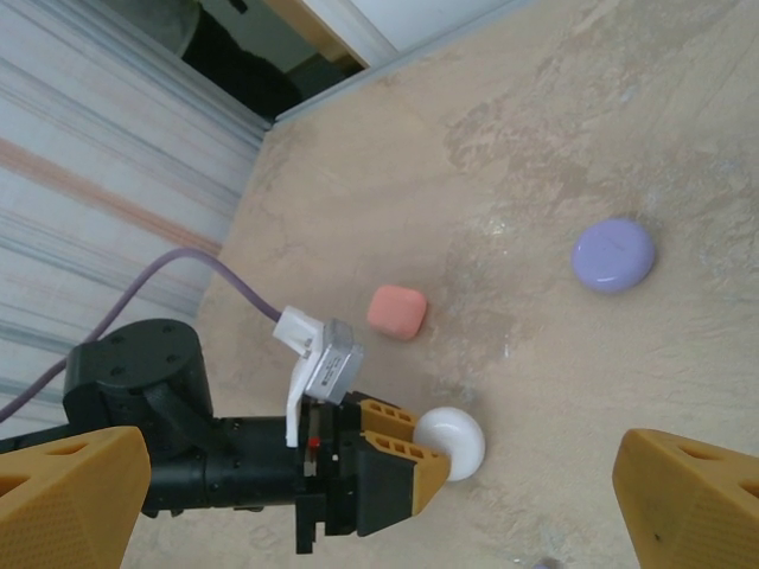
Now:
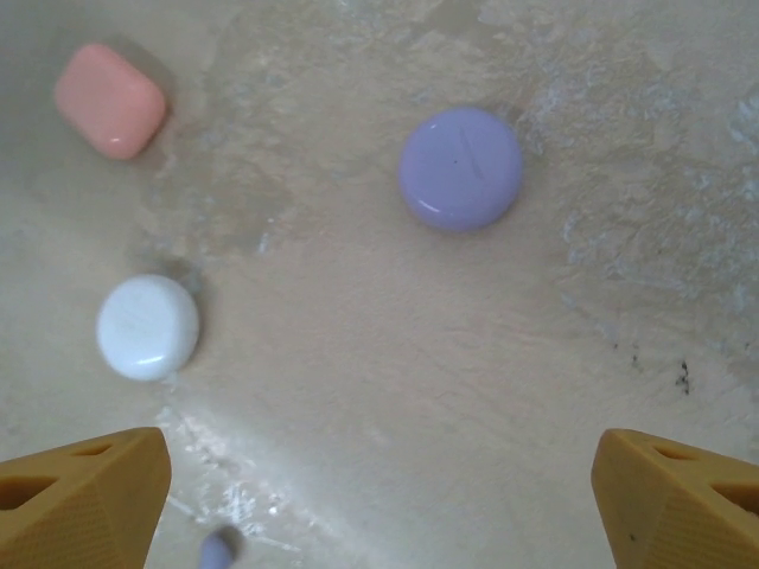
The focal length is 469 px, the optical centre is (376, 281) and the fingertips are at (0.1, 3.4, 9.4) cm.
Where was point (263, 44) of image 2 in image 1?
[470, 249]
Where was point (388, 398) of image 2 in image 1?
[630, 414]
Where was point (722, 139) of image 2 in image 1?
out of view
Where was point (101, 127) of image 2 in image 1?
[396, 322]
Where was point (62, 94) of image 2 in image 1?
[372, 315]
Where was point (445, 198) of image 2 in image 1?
[609, 269]
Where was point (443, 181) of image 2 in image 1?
[602, 261]
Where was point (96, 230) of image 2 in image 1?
[401, 387]
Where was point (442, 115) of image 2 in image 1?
[586, 231]
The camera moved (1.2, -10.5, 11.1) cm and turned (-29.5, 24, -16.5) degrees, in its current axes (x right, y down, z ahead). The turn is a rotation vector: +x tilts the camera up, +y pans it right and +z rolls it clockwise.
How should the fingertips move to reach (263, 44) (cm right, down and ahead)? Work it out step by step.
Match in image 1: (470, 249)
Lens distortion: small
Corrected for the turn = (470, 249) rotated by (29.5, -24, 16.5) degrees = (315, -24)
Shift in y = -24 - 44 = -68 px
Pixels from centre = -24 - 281 = -305 px
Depth = (focal length · move down - pixels from centre · move ahead) / shift = (469 · (-10.5) - (-305) · 11.1) / (-68) = (-4924.5 - (-3385.5)) / (-68) = -1539 / (-68) = 22.6 cm
Right of the camera ≈ -5.5 cm
Down from the camera ≈ -11.6 cm
Offset = (right, down, depth) - fingertips = (-5.5, -11.6, 22.6) - (0.1, 3.4, 9.4) = (-5.6, -15.0, 13.2) cm
If I closed now, would that point be between the fingertips? no
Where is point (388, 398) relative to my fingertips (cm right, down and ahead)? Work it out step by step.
Match in image 1: (630, 414)
Lens distortion: small
Corrected for the turn = (630, 414) rotated by (29.5, -24, 16.5) degrees = (400, 197)
Shift in y = 197 - 398 = -201 px
Pixels from centre = 197 - 281 = -84 px
Depth = (focal length · move down - pixels from centre · move ahead) / shift = (469 · (-10.5) - (-84) · 11.1) / (-201) = (-4924.5 - (-932.4)) / (-201) = -3992.1 / (-201) = 19.9 cm
Right of the camera = (x - centre x) · depth / focal length = (388 - 376) · 19.9 / 469 = 0.5 cm
Down from the camera = (y - centre y) · depth / focal length = (398 - 281) · 19.9 / 469 = 5.0 cm
Offset = (right, down, depth) - fingertips = (0.5, 5.0, 19.9) - (0.1, 3.4, 9.4) = (0.4, 1.6, 10.5) cm
If I closed now, would that point be between the fingertips? no
